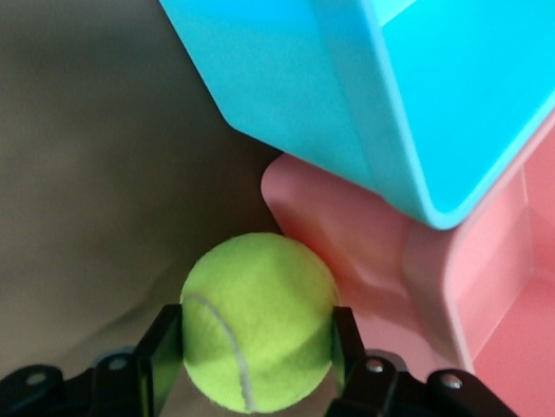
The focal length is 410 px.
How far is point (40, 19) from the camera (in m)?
0.125
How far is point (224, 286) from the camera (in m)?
0.140
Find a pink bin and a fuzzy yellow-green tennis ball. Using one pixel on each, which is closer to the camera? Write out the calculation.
Pink bin: pixel (508, 297), depth ≈ 39.8 cm
Fuzzy yellow-green tennis ball: pixel (259, 297), depth ≈ 13.8 cm
Comparison: 13.8 < 39.8
Closer to the camera: fuzzy yellow-green tennis ball
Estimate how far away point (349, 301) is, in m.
0.178
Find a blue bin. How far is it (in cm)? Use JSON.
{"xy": [481, 6], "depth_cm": 19.9}
